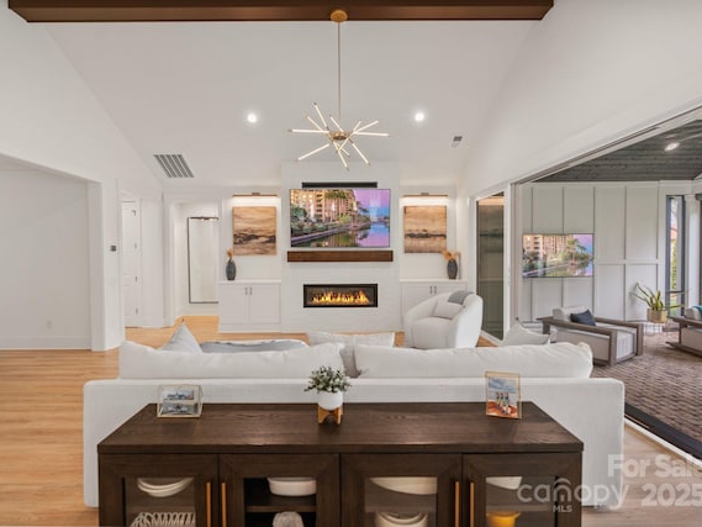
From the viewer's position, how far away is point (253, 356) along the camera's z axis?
2137 millimetres

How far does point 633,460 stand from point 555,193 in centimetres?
542

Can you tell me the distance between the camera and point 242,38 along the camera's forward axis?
4.63 meters

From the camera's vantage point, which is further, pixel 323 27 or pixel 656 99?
pixel 323 27

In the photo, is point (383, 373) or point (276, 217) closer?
point (383, 373)

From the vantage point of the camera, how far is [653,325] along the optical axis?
6.82 m

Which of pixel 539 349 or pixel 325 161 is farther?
pixel 325 161

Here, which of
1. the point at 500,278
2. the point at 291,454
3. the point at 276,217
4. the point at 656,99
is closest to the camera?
the point at 291,454

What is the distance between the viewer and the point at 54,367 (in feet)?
15.5

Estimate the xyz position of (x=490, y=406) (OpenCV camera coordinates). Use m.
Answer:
(0.65, 0.67, 1.86)

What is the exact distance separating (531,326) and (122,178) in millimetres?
7137

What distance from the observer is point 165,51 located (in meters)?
4.70

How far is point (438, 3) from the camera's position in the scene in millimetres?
3945

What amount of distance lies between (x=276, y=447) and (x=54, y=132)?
4.87 meters

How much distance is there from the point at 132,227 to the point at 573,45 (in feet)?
23.1

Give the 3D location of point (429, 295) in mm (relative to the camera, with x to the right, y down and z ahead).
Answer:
(1327, 541, 6726)

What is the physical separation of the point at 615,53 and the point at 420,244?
449 centimetres

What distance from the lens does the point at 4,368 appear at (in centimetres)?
469

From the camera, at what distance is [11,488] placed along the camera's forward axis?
2353 millimetres

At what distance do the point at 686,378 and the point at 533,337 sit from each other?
9.94 ft

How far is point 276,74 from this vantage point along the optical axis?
201 inches

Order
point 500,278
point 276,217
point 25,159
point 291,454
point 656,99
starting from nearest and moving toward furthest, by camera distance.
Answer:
point 291,454 → point 656,99 → point 25,159 → point 500,278 → point 276,217

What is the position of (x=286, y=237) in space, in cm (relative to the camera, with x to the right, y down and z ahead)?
(-107, -43, 657)
